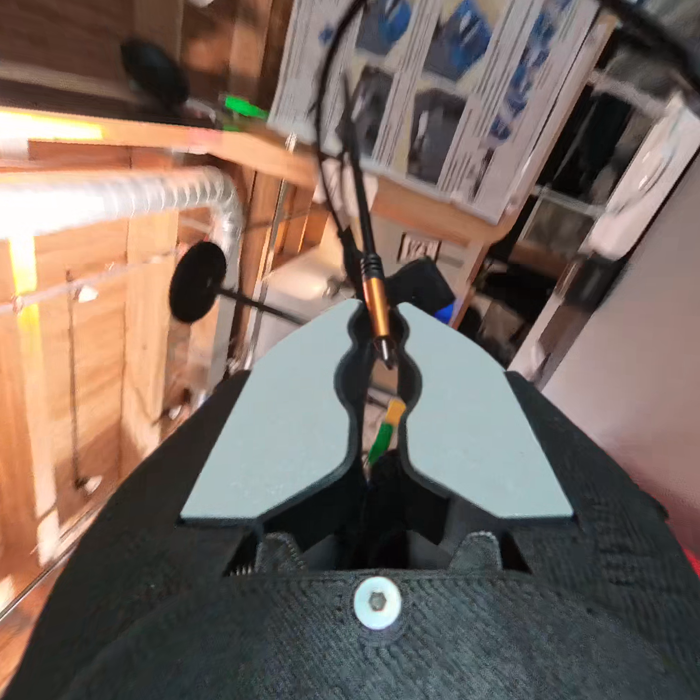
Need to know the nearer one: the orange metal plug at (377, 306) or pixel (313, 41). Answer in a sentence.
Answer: Of the orange metal plug at (377, 306) and pixel (313, 41), nearest the camera position is the orange metal plug at (377, 306).
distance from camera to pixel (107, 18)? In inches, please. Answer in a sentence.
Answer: The range from the camera to pixel (107, 18) is 101.4 in.
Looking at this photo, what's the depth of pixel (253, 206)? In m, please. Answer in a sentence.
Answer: Along the camera's viewing axis, pixel (253, 206) is 4.882 m out.
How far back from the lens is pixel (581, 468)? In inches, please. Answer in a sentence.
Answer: The camera is separated from pixel (581, 468) by 2.7 in.
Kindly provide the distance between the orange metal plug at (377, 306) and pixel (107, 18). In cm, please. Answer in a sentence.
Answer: The vector from the orange metal plug at (377, 306) to pixel (107, 18) has a length of 360.1 cm.
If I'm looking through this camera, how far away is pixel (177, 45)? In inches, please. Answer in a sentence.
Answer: Measured from the camera, pixel (177, 45) is 108.9 in away.
